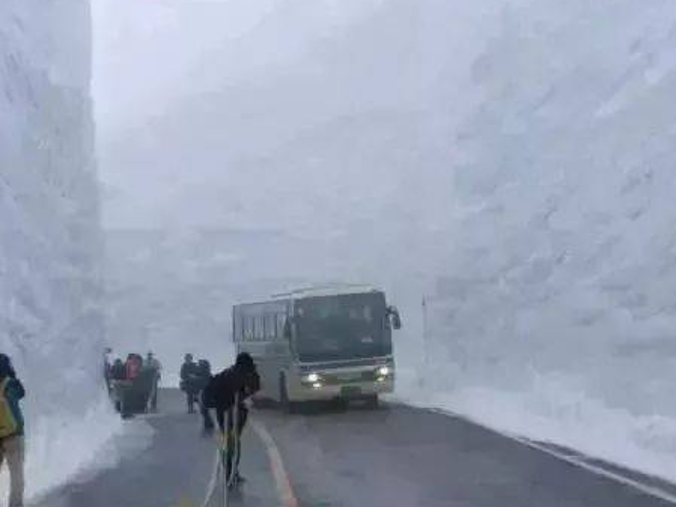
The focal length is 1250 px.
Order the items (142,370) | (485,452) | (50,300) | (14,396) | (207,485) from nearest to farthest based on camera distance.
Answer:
(14,396) < (207,485) < (485,452) < (50,300) < (142,370)

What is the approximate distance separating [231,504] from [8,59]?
13.7 metres

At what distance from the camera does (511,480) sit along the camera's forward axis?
14.8 metres

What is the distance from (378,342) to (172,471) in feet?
42.7

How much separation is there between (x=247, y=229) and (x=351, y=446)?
54.7 m

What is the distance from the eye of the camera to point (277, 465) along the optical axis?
683 inches

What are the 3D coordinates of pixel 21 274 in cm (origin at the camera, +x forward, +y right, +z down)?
(2217, -557, 37)

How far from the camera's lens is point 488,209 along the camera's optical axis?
44.3 m

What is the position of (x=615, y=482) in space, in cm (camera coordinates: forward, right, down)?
(1427, 317, 262)

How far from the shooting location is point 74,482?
1596 cm

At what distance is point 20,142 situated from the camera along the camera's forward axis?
78.2 ft

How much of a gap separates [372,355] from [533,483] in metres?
15.2

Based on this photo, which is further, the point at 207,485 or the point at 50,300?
the point at 50,300

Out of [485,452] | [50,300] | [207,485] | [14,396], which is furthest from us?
[50,300]

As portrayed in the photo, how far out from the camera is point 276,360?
31496mm

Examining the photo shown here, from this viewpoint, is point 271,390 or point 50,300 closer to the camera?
point 50,300

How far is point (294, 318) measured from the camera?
2975 centimetres

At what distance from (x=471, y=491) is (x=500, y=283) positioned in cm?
2831

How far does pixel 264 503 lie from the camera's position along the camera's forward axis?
43.6 feet

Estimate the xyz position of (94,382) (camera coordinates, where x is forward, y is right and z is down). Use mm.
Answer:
(29055, -5625, 2985)

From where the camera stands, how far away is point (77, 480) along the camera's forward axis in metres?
16.2

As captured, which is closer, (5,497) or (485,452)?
(5,497)

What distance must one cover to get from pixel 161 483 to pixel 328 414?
13.5 m
